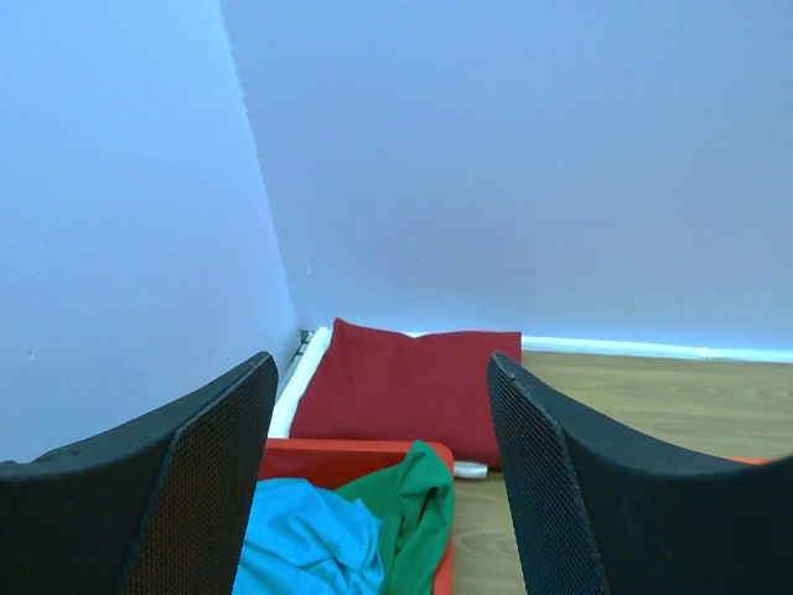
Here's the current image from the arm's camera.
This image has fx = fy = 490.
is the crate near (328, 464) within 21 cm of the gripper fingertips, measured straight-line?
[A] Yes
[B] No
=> B
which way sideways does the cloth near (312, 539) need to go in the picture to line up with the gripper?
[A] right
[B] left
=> A
